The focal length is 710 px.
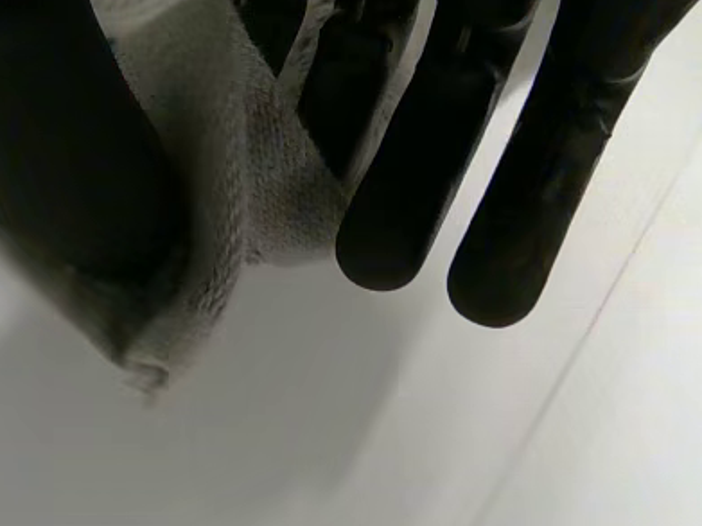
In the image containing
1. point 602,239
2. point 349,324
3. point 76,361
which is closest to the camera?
point 76,361

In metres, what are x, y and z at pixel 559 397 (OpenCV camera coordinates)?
(0.071, 0.046, 0.248)

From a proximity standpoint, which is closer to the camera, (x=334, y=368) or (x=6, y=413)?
(x=6, y=413)

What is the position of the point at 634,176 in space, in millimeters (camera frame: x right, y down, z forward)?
(120, -36, 317)

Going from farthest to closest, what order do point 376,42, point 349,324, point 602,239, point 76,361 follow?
point 602,239
point 349,324
point 76,361
point 376,42

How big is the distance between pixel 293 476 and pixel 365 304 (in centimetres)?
5.9

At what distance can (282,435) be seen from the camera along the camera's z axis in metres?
0.197

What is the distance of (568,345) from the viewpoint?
26.0 centimetres

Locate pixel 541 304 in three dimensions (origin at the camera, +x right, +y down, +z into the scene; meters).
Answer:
(0.068, 0.015, 0.262)

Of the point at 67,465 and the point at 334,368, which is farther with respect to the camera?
the point at 334,368

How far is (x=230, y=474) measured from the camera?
18.5 cm

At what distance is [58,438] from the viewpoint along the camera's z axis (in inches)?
6.63

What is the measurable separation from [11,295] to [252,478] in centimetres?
8.0

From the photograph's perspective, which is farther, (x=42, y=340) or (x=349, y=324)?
(x=349, y=324)

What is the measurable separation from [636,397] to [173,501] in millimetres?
174

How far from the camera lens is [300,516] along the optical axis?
0.191m

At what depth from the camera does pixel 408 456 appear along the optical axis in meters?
0.212

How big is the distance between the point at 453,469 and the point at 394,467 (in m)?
0.021

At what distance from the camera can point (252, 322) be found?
0.205 meters

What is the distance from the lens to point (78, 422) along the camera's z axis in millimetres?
171

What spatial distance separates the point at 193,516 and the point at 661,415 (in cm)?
17.9

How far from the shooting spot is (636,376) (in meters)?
0.270

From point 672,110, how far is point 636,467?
18.5 cm
